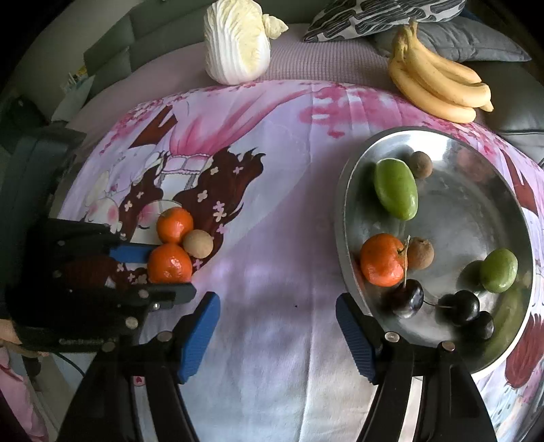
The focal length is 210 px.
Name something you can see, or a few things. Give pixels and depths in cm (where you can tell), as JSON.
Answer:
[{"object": "steel plate", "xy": [475, 217]}, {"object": "green mango", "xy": [395, 188], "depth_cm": 14.2}, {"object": "napa cabbage", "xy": [238, 41]}]

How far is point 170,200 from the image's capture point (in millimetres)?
212

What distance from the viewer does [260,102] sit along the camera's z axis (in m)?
0.244

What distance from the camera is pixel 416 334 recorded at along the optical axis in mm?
124

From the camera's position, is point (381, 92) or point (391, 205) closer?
point (391, 205)

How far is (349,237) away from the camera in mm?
138

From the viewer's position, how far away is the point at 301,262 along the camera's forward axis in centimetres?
16.1

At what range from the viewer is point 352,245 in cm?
14.0

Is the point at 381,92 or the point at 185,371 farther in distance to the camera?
the point at 381,92

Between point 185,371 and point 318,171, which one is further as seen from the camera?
point 318,171

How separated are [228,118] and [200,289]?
0.221 metres

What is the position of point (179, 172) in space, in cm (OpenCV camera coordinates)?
(-11.6, -8.0, 22.3)

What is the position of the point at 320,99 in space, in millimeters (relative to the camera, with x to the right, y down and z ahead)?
(58, -184, 226)

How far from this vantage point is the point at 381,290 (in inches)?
5.48

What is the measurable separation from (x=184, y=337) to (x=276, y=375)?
0.094 metres

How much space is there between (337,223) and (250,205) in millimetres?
85

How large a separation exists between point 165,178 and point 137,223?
6.5 centimetres

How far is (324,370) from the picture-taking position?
0.129m
